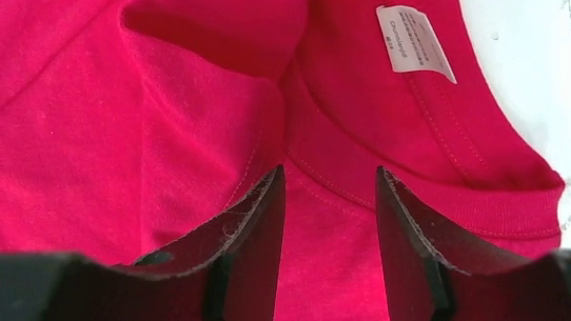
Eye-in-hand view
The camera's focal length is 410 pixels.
(1) Looking at the gripper, is the white label at (x=413, y=44) off to its left or its right?
Solution: Hmm, right.
(2) Gripper pointing at the red cloth at (x=193, y=46) with under 4 cm of offset from its axis?
Solution: no
(3) how far do the fingers have to go forward to get to the red cloth at (x=193, y=46)
Round it.
Solution: Still 3 cm.
